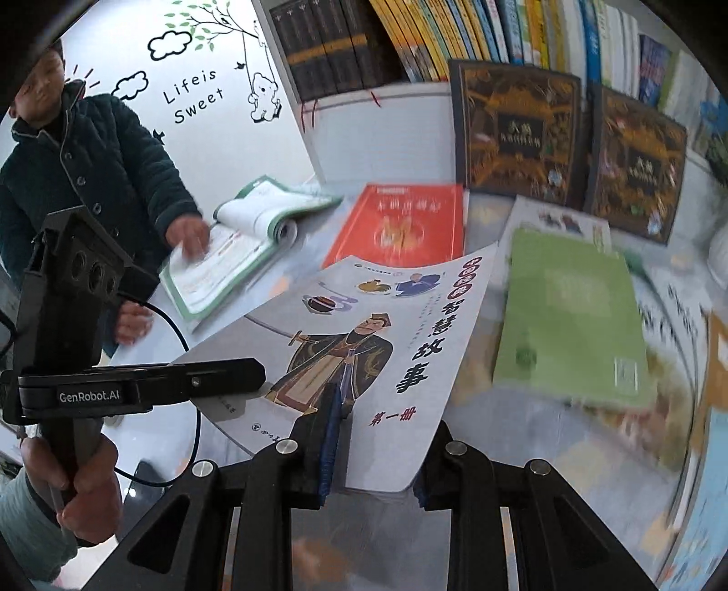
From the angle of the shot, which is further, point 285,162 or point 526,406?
point 285,162

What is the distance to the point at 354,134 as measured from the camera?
427 mm

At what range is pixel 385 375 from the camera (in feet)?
0.402

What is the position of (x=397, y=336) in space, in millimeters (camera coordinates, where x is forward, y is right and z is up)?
(150, 17, -9)

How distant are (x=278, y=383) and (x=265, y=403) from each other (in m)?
0.014

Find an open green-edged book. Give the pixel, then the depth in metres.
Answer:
(237, 254), 0.427 metres

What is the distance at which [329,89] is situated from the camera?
1.205 feet

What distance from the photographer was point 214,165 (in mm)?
1248

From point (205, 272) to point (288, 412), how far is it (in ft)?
1.310

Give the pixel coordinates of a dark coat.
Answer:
[82,159]

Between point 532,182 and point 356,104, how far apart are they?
0.317m

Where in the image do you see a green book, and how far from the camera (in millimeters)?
(568, 318), 233 millimeters

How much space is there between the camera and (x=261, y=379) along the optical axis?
0.137 m

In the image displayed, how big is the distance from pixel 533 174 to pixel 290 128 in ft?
6.158

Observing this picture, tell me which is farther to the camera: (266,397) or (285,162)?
(285,162)

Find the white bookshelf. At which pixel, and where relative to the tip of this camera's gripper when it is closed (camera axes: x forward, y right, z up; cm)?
[387,132], offset (27.7, 3.4, 36.0)

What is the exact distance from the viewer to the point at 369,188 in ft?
1.417

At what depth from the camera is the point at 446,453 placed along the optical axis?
0.238 feet

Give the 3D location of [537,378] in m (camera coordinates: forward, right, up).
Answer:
(0.212, 0.150, -0.052)

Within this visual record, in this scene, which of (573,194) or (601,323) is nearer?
(601,323)

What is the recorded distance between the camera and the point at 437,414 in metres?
0.087
